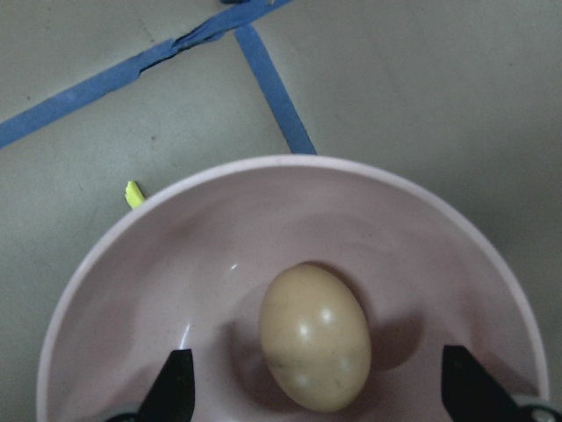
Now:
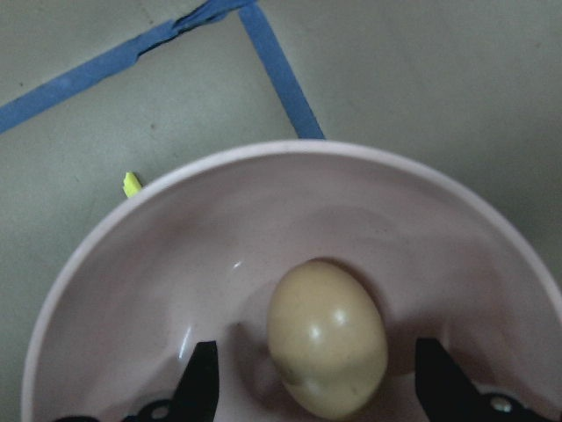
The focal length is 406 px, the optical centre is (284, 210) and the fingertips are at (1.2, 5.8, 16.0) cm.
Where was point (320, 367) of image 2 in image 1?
[306, 362]
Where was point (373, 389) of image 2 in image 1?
[358, 383]
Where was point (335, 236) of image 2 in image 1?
[323, 239]
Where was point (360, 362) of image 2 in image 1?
[344, 357]
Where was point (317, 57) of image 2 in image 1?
[307, 74]
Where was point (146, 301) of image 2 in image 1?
[147, 301]
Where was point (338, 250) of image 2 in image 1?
[327, 253]
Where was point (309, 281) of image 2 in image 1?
[298, 283]
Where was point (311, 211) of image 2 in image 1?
[301, 217]
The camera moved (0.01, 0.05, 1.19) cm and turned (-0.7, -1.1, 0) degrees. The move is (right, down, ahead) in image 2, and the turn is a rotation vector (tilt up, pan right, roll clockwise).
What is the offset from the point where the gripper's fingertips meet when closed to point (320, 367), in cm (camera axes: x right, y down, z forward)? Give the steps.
Match in image 1: (306, 362)
Lens distortion: small, but the shift is too small to rely on once the turn is undone
Estimated depth ≈ 14.3 cm
Right of the camera = (x - centre x) · depth / focal length = (320 - 284) · 14.3 / 406 = 1.3 cm
Down from the camera = (y - centre y) · depth / focal length = (367 - 210) · 14.3 / 406 = 5.5 cm
Offset = (right, down, depth) - fingertips = (1.3, 5.5, 14.3) - (1.2, 5.8, 16.0) = (0.1, -0.3, -1.7) cm
Would the fingertips close on that exact spot? yes
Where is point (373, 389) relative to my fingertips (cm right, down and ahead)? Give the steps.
Match in image 1: (358, 383)
Lens distortion: small, but the shift is too small to rely on once the turn is undone
Estimated depth ≈ 14.6 cm
Right of the camera = (x - centre x) · depth / focal length = (373 - 284) · 14.6 / 406 = 3.2 cm
Down from the camera = (y - centre y) · depth / focal length = (389 - 210) · 14.6 / 406 = 6.4 cm
Offset = (right, down, depth) - fingertips = (3.2, 6.4, 14.6) - (1.2, 5.8, 16.0) = (2.0, 0.6, -1.4) cm
Would the fingertips close on that exact spot? yes
